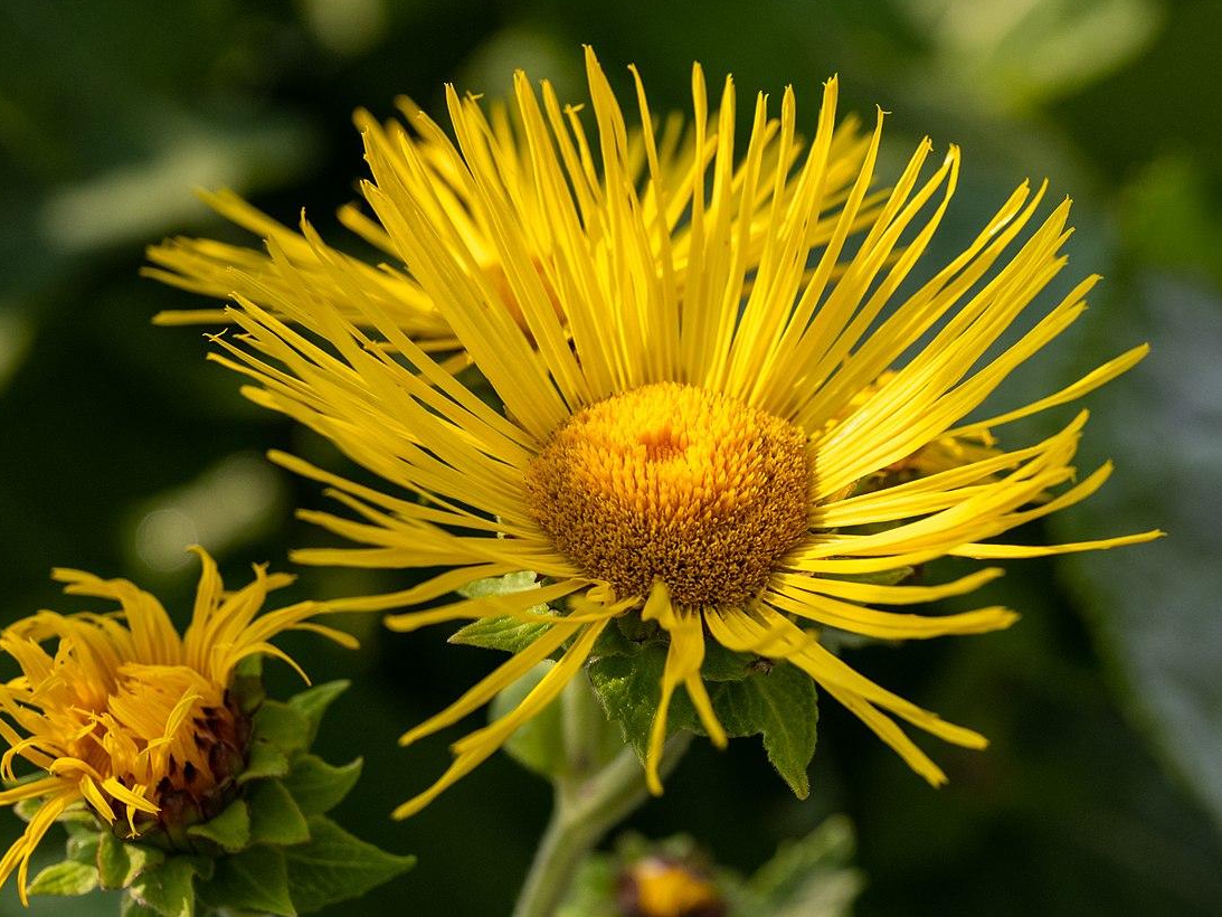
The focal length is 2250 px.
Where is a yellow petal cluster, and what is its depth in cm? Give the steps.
Pixel: (682, 331)
Edges: (224, 346), (1082, 425)
Span in pixels = √((1082 − 224)² + (425 − 346)²) = 862 px
Real span ≈ 7.7 cm
Depth = focal length × real span ÷ span in pixels = 2250 × 7.7 ÷ 862 = 20.1 cm
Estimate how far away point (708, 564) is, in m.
0.19
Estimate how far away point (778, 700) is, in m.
0.18
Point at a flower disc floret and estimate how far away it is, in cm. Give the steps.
Pixel: (673, 493)
Edges: (527, 482), (807, 504)
Span in pixels = √((807 − 527)² + (504 − 482)²) = 281 px
Real span ≈ 2.5 cm
Depth = focal length × real span ÷ span in pixels = 2250 × 2.5 ÷ 281 = 20.0 cm
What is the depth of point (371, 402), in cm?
19.4
